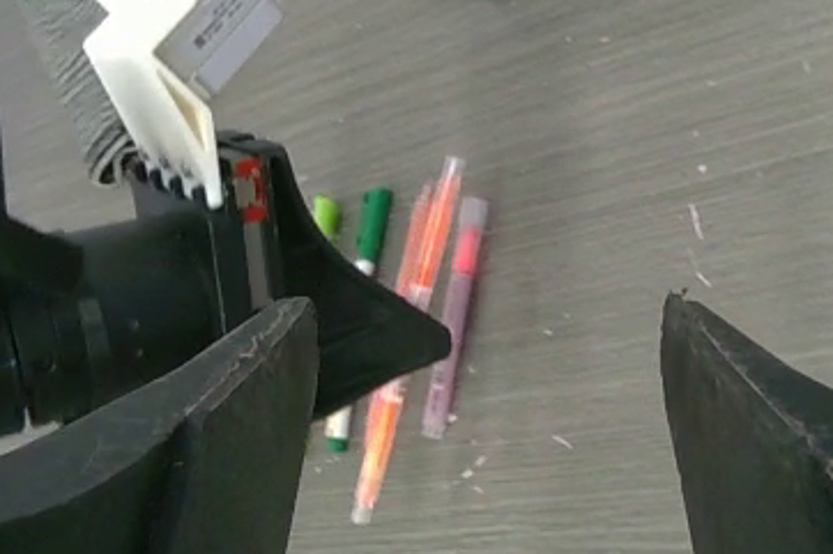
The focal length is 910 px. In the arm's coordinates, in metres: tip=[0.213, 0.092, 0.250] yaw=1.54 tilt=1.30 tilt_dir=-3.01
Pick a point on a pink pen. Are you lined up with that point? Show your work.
Pink pen: at (472, 212)
Where the gripper would land if lowered straight down: (822, 455)
Offset right in the image: about -0.152 m
Offset up in the image: about 0.127 m
Image right, in the arm's axes = (cos(yaw), sin(yaw)) = (cos(1.54), sin(1.54)) = (0.031, 1.000)
Image up, in the arm's axes = (-sin(yaw), cos(yaw)) = (-1.000, 0.031)
Move = offset right * image right + offset up * image up = -0.152 * (0.031, 1.000) + 0.127 * (-1.000, 0.031) = (-0.132, -0.148) m
Target = tip + move = (0.213, 0.092) + (-0.132, -0.148) = (0.081, -0.056) m
Distance to move = sqrt((-0.132)^2 + (-0.148)^2) = 0.198 m
Lined up (within 0.02 m)? 0.198 >= 0.02, so no
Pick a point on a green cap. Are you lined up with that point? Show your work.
Green cap: at (376, 201)
Where the gripper would land if lowered straight down: (822, 455)
Offset right in the image: about -0.214 m
Offset up in the image: about 0.145 m
Image right, in the arm's axes = (cos(yaw), sin(yaw)) = (cos(1.54), sin(1.54)) = (0.031, 1.000)
Image up, in the arm's axes = (-sin(yaw), cos(yaw)) = (-1.000, 0.031)
Move = offset right * image right + offset up * image up = -0.214 * (0.031, 1.000) + 0.145 * (-1.000, 0.031) = (-0.152, -0.210) m
Target = tip + move = (0.213, 0.092) + (-0.152, -0.210) = (0.061, -0.118) m
Distance to move = sqrt((-0.152)^2 + (-0.210)^2) = 0.259 m
Lined up (within 0.02 m)? 0.259 >= 0.02, so no
